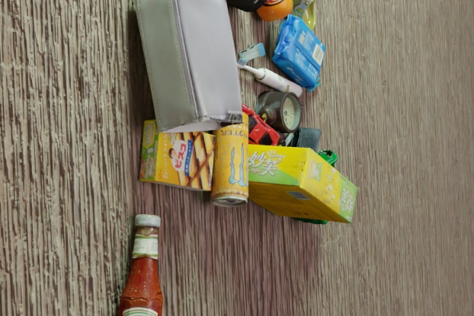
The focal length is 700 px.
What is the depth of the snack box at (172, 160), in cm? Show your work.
Edges: (141, 148), (213, 161)
Physical span ≈ 10.8 cm
Span in pixels = √((213 − 141)² + (161 − 148)²) = 73 px
Depth = focal length × physical span ÷ span in pixels = 700 × 10.8 ÷ 73 = 103.6 cm
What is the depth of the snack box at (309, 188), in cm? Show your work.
Edges: (248, 178), (357, 188)
Physical span ≈ 18.5 cm
Span in pixels = √((357 − 248)² + (188 − 178)²) = 109 px
Depth = focal length × physical span ÷ span in pixels = 700 × 18.5 ÷ 109 = 118.8 cm
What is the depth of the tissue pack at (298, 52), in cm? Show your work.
Edges: (290, 14), (312, 90)
Physical span ≈ 15.1 cm
Span in pixels = √((312 − 290)² + (90 − 14)²) = 79 px
Depth = focal length × physical span ÷ span in pixels = 700 × 15.1 ÷ 79 = 133.8 cm
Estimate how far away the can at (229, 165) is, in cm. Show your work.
Edges: (241, 113), (241, 204)
Physical span ≈ 14.3 cm
Span in pixels = 204 − 113 = 91 px
Depth = focal length × physical span ÷ span in pixels = 700 × 14.3 ÷ 91 = 110.0 cm
